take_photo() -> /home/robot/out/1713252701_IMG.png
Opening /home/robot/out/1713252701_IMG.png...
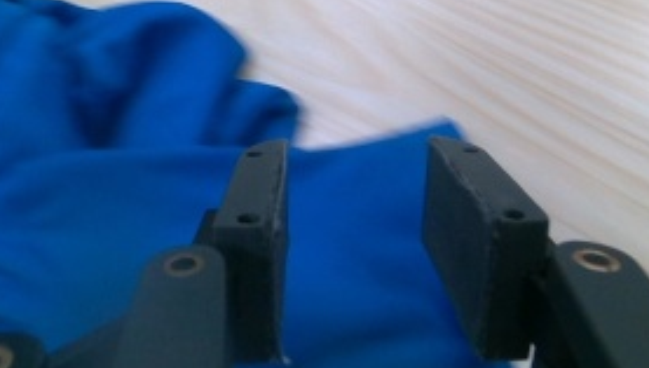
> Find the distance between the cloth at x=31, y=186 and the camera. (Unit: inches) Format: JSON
{"value_in": 6.0}
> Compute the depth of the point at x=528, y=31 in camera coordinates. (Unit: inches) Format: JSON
{"value_in": 7.7}
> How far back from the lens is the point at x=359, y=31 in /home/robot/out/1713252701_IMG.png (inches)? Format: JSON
{"value_in": 7.9}
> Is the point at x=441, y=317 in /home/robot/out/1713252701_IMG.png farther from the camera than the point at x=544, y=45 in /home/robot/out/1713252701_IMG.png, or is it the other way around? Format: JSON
{"value": "point at x=544, y=45 in /home/robot/out/1713252701_IMG.png"}
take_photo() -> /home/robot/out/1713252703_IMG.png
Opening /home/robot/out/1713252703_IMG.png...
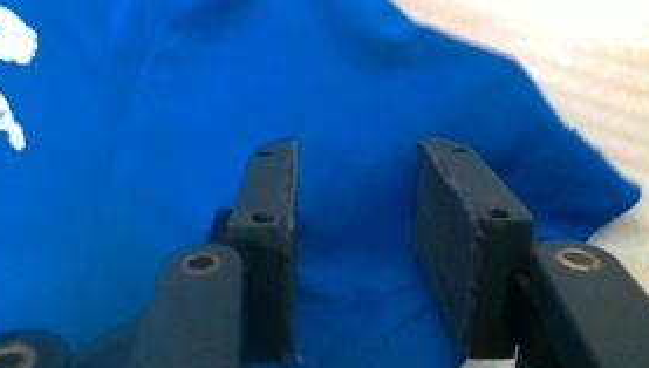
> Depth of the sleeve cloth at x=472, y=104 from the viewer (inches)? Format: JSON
{"value_in": 4.3}
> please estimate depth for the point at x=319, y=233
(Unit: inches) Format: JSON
{"value_in": 3.9}
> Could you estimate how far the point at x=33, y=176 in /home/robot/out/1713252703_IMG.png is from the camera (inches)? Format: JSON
{"value_in": 4.3}
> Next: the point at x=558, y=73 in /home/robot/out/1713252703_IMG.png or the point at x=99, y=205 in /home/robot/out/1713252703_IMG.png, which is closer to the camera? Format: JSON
{"value": "point at x=99, y=205 in /home/robot/out/1713252703_IMG.png"}
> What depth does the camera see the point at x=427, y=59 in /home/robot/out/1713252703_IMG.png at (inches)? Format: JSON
{"value_in": 4.6}
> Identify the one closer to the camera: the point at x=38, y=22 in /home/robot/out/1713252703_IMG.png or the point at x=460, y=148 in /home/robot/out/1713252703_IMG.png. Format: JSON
{"value": "point at x=460, y=148 in /home/robot/out/1713252703_IMG.png"}
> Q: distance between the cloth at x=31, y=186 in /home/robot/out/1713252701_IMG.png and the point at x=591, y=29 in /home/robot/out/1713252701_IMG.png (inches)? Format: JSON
{"value_in": 8.1}
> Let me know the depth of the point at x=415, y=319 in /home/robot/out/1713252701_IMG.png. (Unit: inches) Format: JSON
{"value_in": 5.8}
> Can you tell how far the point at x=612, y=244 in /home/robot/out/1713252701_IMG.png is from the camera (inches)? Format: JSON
{"value_in": 6.1}
